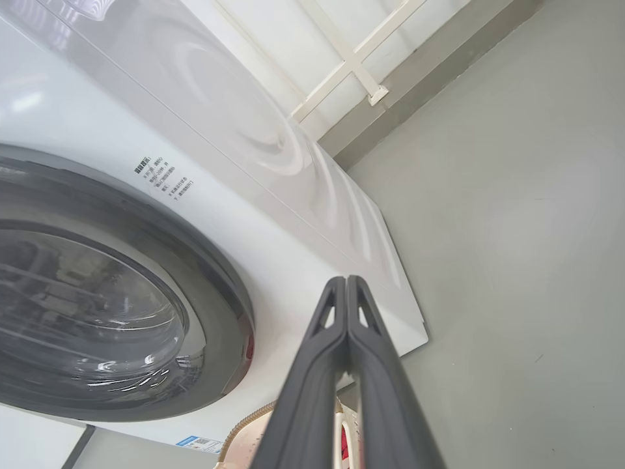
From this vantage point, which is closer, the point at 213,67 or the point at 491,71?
the point at 213,67

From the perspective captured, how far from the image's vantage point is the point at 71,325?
52.4cm

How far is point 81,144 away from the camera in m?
0.317

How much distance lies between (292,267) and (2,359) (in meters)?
0.496

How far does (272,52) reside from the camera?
122.0 centimetres

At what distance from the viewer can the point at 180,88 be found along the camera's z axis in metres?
0.400

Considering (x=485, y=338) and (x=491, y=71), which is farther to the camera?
(x=491, y=71)

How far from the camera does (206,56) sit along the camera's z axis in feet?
1.800

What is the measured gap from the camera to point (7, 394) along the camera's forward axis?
0.500 metres

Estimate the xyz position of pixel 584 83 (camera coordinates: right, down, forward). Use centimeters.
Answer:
(59.8, -33.6, 66.6)

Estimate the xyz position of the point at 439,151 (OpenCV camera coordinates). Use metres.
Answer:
(0.365, -0.238, 0.912)

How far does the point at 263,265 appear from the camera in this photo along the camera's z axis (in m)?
0.409

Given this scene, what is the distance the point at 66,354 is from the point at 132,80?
0.470 metres

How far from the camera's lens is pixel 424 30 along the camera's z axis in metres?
1.251

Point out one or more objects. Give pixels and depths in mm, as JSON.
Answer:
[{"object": "washing machine", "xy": [116, 130], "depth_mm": 311}]

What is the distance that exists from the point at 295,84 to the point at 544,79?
839mm

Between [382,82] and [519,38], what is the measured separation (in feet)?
1.694

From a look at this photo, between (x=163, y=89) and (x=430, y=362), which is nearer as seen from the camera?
(x=163, y=89)
